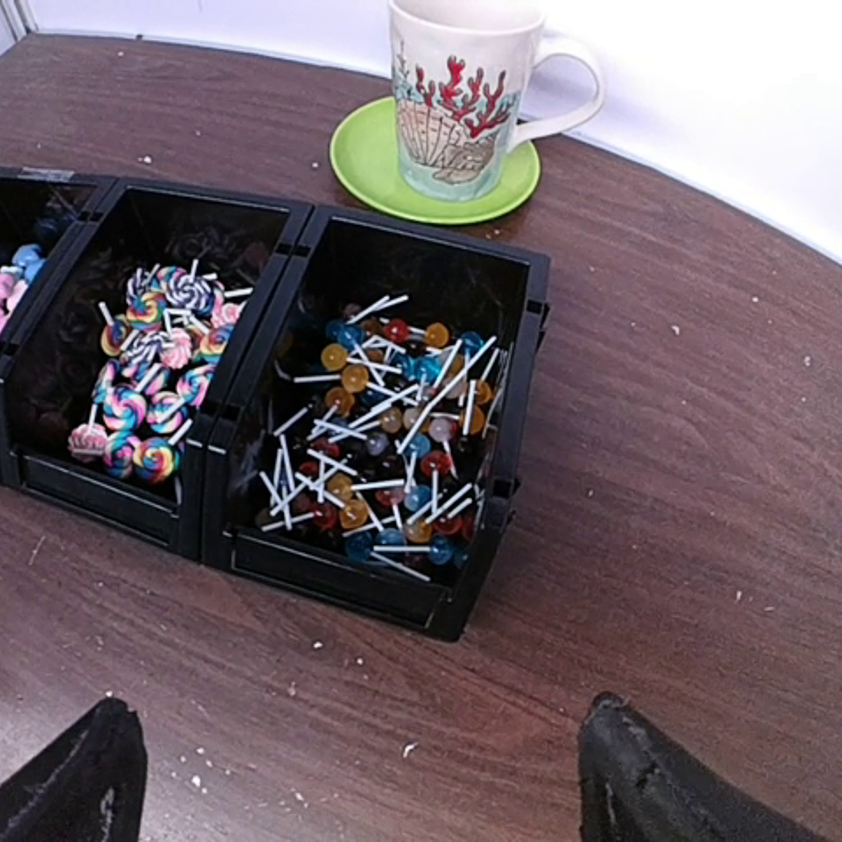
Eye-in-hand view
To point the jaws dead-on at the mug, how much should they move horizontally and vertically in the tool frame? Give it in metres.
0.061 m to the right, then 0.154 m up
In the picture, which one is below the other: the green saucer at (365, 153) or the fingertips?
the fingertips
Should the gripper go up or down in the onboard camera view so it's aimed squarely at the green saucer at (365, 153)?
up
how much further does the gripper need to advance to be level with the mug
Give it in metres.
0.270 m
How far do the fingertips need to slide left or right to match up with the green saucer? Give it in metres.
0.009 m to the right
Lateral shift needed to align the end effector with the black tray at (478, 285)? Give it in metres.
0.063 m to the right
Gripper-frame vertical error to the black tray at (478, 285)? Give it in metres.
0.031 m up
